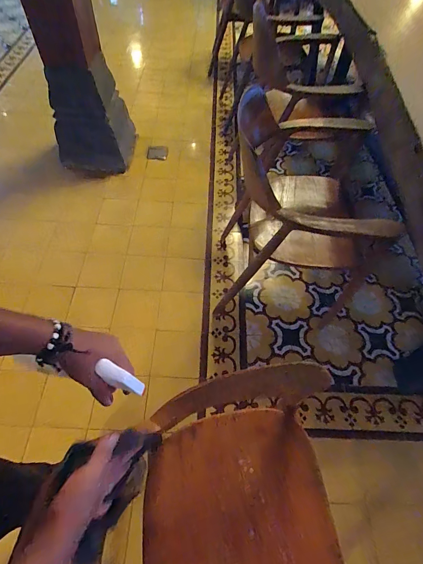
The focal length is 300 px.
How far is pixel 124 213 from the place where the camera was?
1.696 m

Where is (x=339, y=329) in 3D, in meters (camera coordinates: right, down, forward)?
(0.601, 0.220, 1.425)

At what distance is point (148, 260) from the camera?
161.2 cm

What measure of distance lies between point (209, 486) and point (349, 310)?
3.514 feet

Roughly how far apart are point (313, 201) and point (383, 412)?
2.984 feet

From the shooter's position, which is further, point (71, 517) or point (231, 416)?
point (231, 416)

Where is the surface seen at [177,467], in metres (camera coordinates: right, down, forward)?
(-0.083, 0.461, 0.755)

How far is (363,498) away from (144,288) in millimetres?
1186

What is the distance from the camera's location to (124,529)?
3.098 ft

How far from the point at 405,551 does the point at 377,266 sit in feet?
3.857

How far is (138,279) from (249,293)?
21.55 inches

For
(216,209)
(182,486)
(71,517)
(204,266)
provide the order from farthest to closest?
(216,209) > (204,266) > (182,486) > (71,517)

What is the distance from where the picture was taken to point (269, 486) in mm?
712

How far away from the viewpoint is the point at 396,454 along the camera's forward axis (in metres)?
1.108

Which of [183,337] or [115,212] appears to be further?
[115,212]

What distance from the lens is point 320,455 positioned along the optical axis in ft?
3.698

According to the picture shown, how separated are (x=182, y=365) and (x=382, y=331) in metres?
0.956

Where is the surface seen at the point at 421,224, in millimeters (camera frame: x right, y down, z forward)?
(1125, -306, 1623)

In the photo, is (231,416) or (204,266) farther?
(204,266)

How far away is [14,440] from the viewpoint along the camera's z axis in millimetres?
1097

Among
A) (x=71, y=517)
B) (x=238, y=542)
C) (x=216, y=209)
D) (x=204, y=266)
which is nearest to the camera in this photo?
(x=71, y=517)

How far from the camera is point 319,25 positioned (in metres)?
2.044

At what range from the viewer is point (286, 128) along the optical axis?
1.209m
